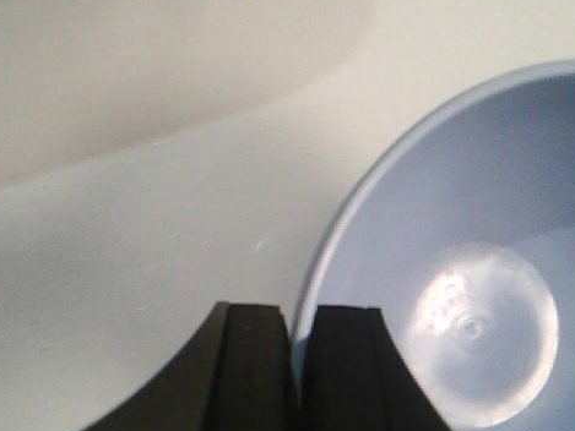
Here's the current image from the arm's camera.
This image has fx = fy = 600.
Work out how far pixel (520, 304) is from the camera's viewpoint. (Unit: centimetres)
16.3 centimetres
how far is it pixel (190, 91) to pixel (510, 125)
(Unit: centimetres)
16.5 centimetres
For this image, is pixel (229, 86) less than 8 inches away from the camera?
No
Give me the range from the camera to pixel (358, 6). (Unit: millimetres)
285 millimetres
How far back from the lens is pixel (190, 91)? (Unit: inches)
10.6 inches
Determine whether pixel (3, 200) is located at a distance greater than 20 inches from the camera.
No
